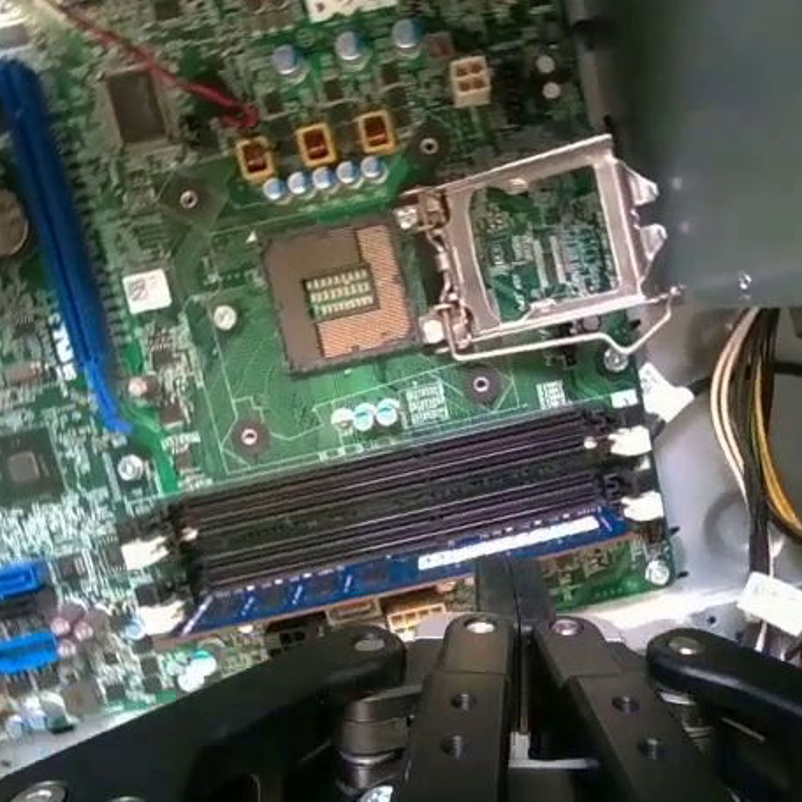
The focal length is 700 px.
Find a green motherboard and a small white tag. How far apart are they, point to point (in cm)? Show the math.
Green motherboard: at (252, 108), depth ≈ 20.8 cm
Small white tag: at (771, 600), depth ≈ 20.8 cm
Gap in the image plane ≈ 21.5 cm
Depth gap = 20.8 - 20.8 = 0.0 cm
Straight-line distance = √(gap in the image plane² + depth gap²) = √(21.5² + 0.0²) = 21.5 cm
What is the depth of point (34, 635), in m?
0.219
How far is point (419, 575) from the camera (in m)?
0.198
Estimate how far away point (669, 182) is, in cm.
18.3
